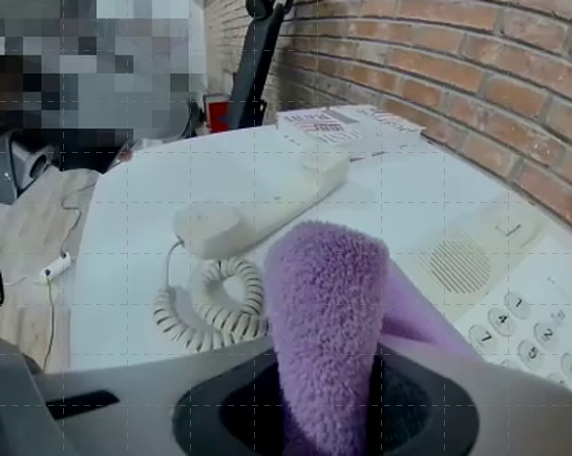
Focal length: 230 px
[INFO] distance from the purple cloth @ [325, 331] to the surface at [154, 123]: 12.7 centimeters
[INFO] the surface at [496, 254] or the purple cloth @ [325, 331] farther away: The surface at [496, 254]
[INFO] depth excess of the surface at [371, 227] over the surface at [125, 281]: 3.9 centimeters
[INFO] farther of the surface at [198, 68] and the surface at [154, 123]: The surface at [198, 68]
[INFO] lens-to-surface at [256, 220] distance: 20.8 centimeters
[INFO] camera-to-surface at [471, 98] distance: 30.7 centimeters
